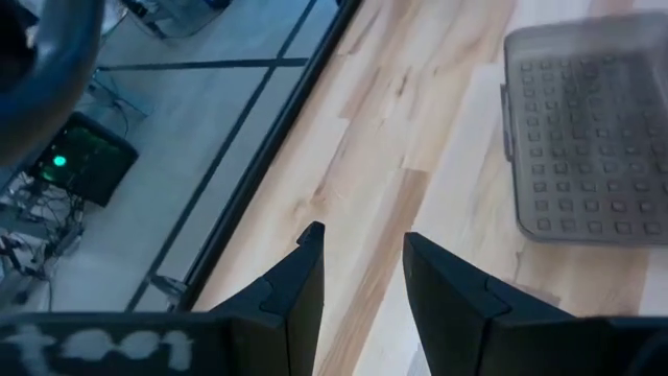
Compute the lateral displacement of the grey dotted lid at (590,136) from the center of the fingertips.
That's 200 millimeters to the right.

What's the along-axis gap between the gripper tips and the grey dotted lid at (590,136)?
Approximately 181 millimeters.

